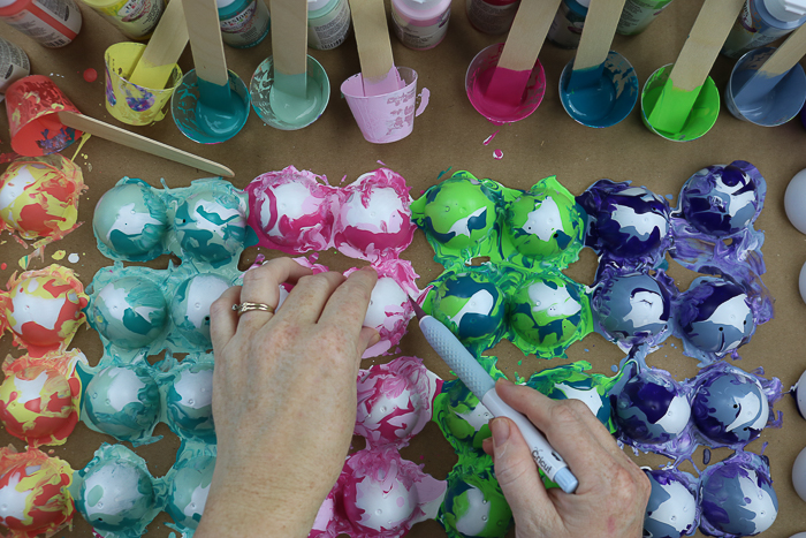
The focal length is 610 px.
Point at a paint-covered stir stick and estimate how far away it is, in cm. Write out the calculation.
Position in the image: (139, 143)
Endpoints: (59, 113), (232, 175)
Span in pixels = √((232 - 59)² + (175 - 113)²) = 184 px
Real span ≈ 9.5 cm
Depth = focal length · real span / span in pixels = 610 · 9.5 / 184 = 31.5 cm
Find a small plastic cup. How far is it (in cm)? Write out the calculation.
Position in the image: (131, 93)
Endpoints: (111, 46), (153, 121)
Span in pixels = √((153 - 111)² + (121 - 46)²) = 86 px
Real span ≈ 4.4 cm
Depth = focal length · real span / span in pixels = 610 · 4.4 / 86 = 31.2 cm
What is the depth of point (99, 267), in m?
0.324
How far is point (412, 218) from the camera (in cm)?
32.2
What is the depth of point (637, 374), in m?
0.316
